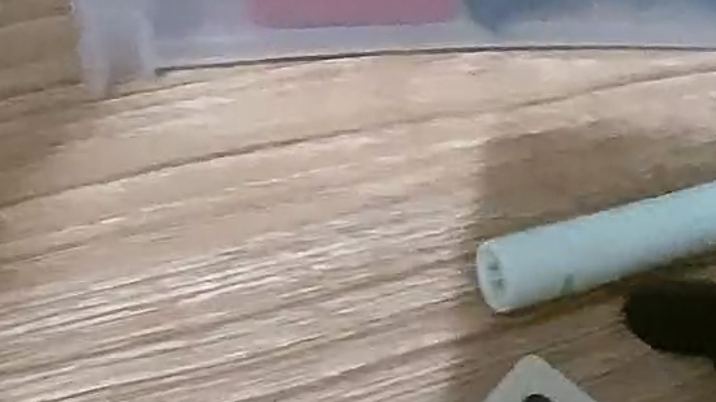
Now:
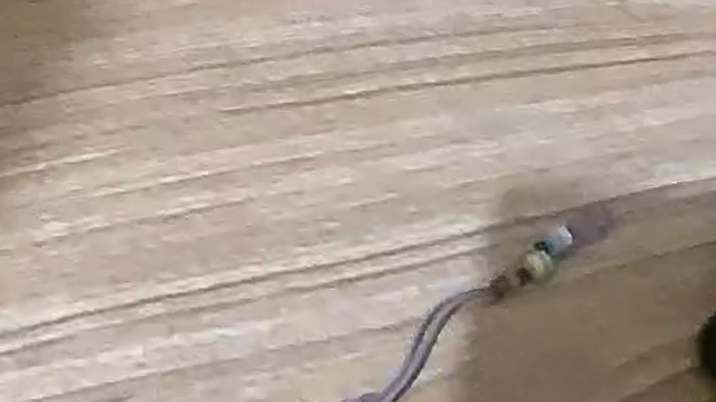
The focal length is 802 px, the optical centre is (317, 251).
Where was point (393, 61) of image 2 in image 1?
[383, 314]
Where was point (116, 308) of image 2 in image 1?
out of view
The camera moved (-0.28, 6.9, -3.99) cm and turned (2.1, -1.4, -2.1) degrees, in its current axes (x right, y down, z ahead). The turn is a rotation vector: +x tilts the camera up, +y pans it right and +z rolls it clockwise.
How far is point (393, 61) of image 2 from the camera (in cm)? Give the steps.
Same point in image 1: (383, 314)
Lens distortion: small
Corrected for the turn = (383, 314) rotated by (-2.1, 1.4, 2.1) degrees = (400, 347)
Shift in y = 347 - 61 = 286 px
Pixels from centre = 347 - 251 = 96 px
Depth = (focal length × move down - pixels from centre × move ahead) / shift = (802 × 6.9 - 96 × (-3.99)) / 286 = (5533.8 - (-383.04)) / 286 = 5916.84 / 286 = 20.7 cm
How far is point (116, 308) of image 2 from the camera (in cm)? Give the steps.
Same point in image 1: out of view, so can't triangulate
Depth ≈ 15.1 cm
